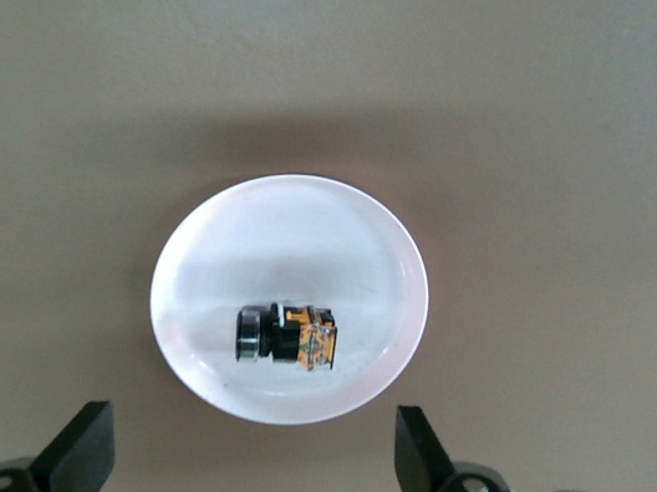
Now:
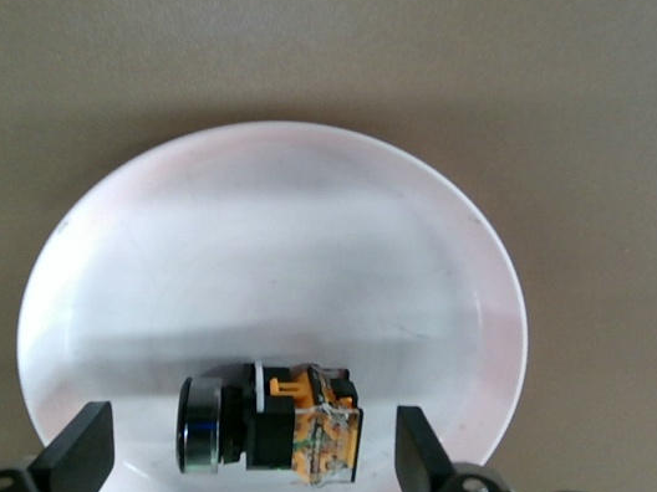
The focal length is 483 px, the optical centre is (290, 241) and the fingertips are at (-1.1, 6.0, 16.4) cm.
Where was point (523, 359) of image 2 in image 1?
[426, 305]
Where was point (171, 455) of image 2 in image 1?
[228, 356]
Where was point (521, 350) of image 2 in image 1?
[426, 302]
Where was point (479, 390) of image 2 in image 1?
[405, 323]
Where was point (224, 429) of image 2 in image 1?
[261, 337]
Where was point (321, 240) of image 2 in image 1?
[315, 235]
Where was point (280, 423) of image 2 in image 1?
[292, 334]
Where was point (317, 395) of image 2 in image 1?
[312, 320]
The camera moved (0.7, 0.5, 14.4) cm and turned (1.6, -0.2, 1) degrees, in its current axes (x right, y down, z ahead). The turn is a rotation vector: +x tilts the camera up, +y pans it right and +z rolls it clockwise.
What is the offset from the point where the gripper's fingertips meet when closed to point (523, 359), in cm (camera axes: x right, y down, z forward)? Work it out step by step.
Same point in image 1: (426, 305)
Lens distortion: small
Without the rotation = (426, 305) rotated by (-1.6, 0.2, -1) degrees = (430, 316)
Disparity in x = 430 - 523 = -93 px
Pixels from centre = 430 - 290 = 140 px
Depth = (focal length * move right - pixels from centre * move ahead) / disparity = (483 * 0.7 - 140 * 14.4) / (-93) = (338.1 - 2016) / (-93) = -1677.9 / (-93) = 18.0 cm
Right of the camera = (x - centre x) * depth / focal length = (523 - 290) * 18.0 / 483 = 8.7 cm
Down from the camera = (y - centre y) * depth / focal length = (359 - 241) * 18.0 / 483 = 4.4 cm
From the fingertips = (right, down, depth) - fingertips = (8.7, 4.4, 18.0) - (-1.1, 6.0, 16.4) = (9.8, -1.6, 1.6) cm
Between the fingers? no
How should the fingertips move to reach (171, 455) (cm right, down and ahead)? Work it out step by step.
Same point in image 1: (228, 356)
Lens distortion: small
Without the rotation = (228, 356) rotated by (-1.6, 0.2, -1) degrees = (231, 371)
Disparity in y = 371 - 455 = -84 px
Pixels from centre = 371 - 241 = 130 px
Depth = (focal length * move down - pixels from centre * move ahead) / disparity = (483 * 0.5 - 130 * 14.4) / (-84) = (241.5 - 1872) / (-84) = -1630.5 / (-84) = 19.4 cm
Right of the camera = (x - centre x) * depth / focal length = (171 - 290) * 19.4 / 483 = -4.8 cm
Down from the camera = (y - centre y) * depth / focal length = (455 - 241) * 19.4 / 483 = 8.6 cm
From the fingertips = (right, down, depth) - fingertips = (-4.8, 8.6, 19.4) - (-1.1, 6.0, 16.4) = (-3.7, 2.6, 3.0) cm
Between the fingers? no
